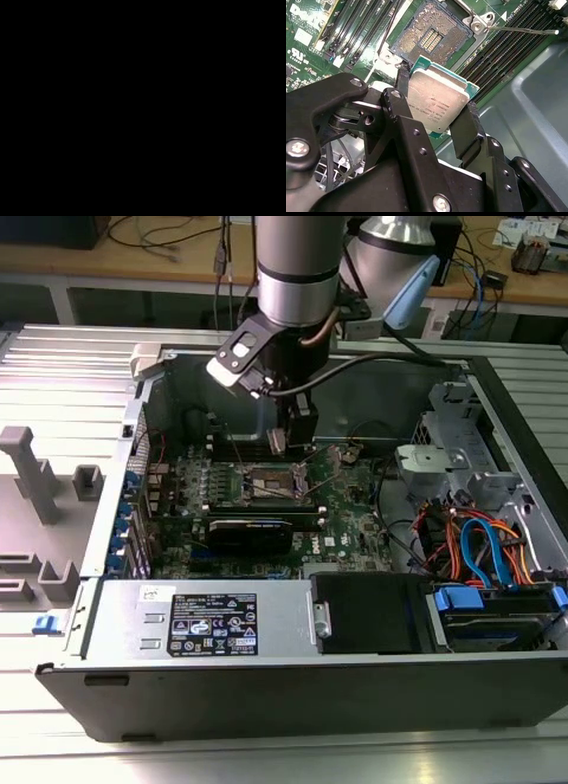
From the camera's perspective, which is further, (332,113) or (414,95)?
(414,95)

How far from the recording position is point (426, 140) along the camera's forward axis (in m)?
0.087

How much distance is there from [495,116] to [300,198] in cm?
19.3

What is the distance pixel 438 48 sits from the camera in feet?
0.669

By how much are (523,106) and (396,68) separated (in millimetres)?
121

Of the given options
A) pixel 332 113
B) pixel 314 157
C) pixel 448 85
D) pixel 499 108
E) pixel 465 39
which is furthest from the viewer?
pixel 499 108

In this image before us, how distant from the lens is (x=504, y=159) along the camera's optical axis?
0.113 m

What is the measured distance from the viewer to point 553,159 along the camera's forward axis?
14.9cm

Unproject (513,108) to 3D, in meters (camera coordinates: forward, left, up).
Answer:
(0.206, -0.080, -0.002)

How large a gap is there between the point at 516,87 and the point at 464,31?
7.8 centimetres

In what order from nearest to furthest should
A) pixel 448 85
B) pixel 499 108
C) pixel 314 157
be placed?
pixel 314 157 → pixel 448 85 → pixel 499 108

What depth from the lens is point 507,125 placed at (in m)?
0.201

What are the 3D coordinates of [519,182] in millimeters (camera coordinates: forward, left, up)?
(109, -46, -37)

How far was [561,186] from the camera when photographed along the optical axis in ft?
0.447

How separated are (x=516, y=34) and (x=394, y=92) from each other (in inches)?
5.58

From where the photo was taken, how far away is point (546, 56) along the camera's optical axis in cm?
21.1

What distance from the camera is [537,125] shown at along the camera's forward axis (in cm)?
17.6

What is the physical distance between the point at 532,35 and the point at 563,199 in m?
0.139

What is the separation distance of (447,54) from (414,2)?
5.3cm

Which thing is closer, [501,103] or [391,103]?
[391,103]

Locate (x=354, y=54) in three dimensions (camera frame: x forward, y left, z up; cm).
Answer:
(20.1, 6.7, 4.7)

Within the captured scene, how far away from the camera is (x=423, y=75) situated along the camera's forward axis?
0.445 ft

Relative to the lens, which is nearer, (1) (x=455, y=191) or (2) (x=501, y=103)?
(1) (x=455, y=191)
